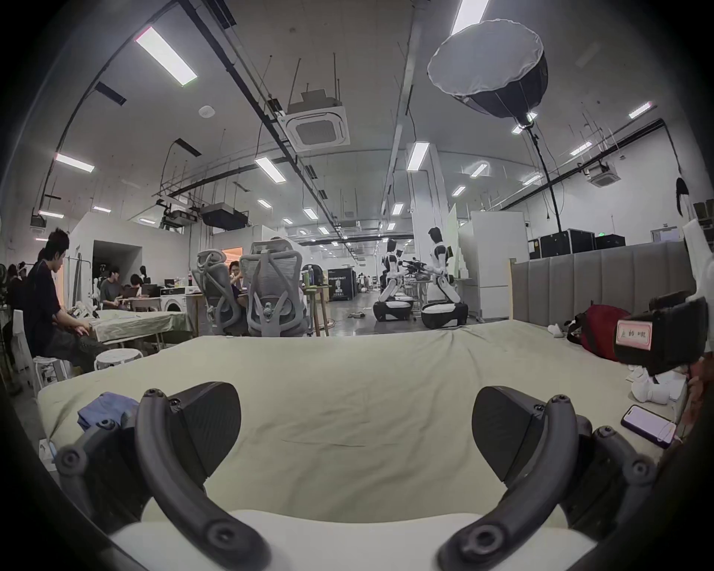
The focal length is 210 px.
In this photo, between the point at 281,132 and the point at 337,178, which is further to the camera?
the point at 337,178

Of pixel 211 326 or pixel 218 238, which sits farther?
pixel 218 238

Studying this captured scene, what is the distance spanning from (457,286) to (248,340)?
139.57 inches

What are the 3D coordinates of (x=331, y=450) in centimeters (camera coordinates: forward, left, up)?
(28.6, 4.4, -27.6)

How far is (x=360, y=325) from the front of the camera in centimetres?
374.8

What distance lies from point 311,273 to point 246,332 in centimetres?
88.9

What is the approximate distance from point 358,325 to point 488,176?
273.37 inches

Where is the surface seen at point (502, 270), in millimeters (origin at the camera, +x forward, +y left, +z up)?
(2817, -2251, 254)

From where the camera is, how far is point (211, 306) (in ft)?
5.45

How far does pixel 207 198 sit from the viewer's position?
19.229ft

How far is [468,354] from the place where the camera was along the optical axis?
2.204 ft

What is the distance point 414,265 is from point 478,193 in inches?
230.24

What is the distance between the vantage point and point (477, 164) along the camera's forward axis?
585.2 cm

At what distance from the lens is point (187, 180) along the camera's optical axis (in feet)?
16.79

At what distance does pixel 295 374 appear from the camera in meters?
0.62

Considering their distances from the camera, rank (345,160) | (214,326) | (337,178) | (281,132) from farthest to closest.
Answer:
1. (337,178)
2. (345,160)
3. (281,132)
4. (214,326)

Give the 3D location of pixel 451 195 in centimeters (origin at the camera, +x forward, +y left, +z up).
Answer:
(640.0, -319.8, 312.0)

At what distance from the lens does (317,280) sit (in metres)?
2.24

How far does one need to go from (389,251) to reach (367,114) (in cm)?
354.7

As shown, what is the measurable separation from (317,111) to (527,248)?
385.3cm

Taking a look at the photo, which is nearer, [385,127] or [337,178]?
[385,127]

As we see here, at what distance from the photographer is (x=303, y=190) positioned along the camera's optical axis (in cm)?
669.4

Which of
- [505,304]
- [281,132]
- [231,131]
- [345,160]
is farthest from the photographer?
[345,160]
